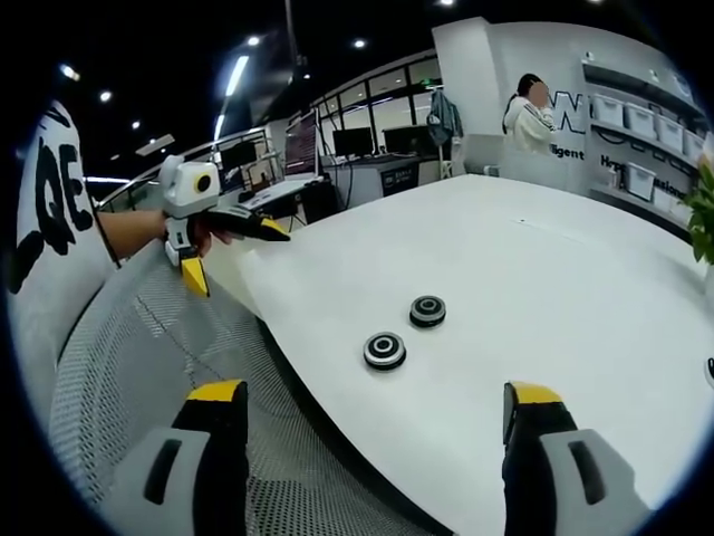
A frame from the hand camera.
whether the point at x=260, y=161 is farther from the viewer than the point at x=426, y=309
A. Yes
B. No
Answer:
A
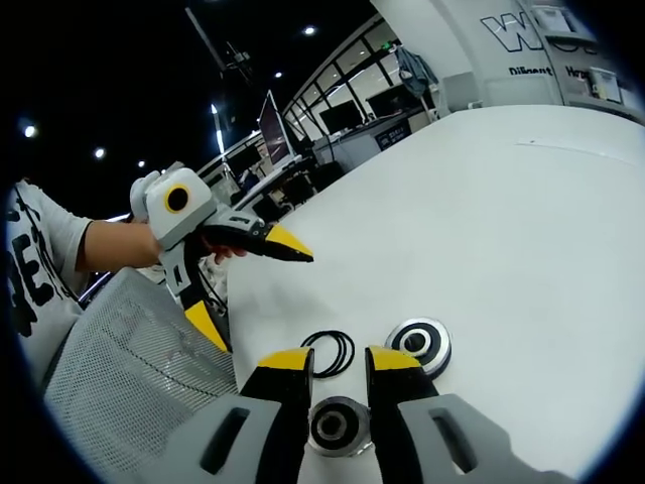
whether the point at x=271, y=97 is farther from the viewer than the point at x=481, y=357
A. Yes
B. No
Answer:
A
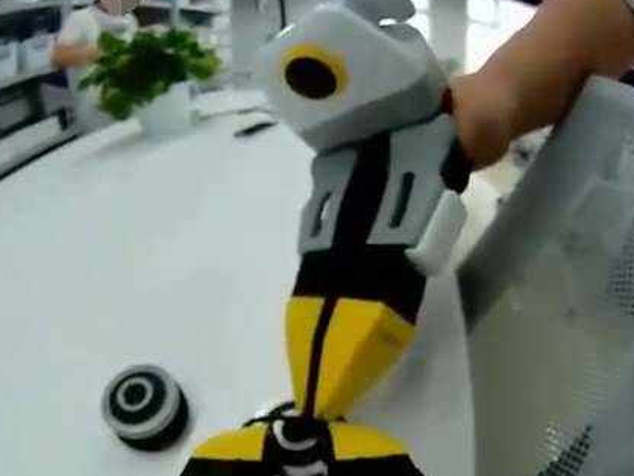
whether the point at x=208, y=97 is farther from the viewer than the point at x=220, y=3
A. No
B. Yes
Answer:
A
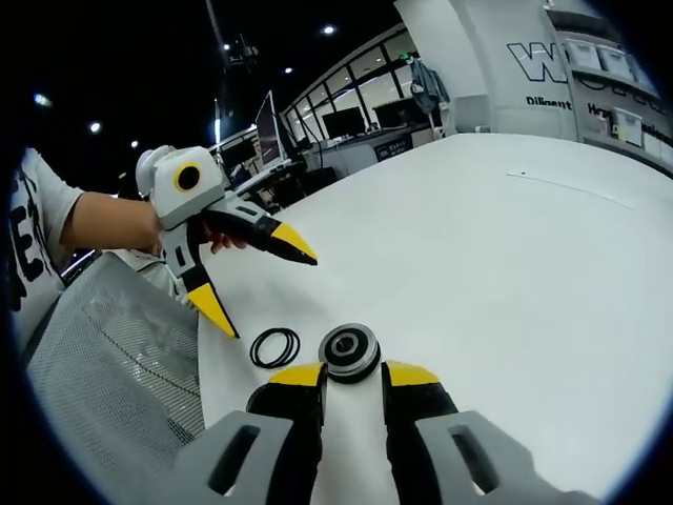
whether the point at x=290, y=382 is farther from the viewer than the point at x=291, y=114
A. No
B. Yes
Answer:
A
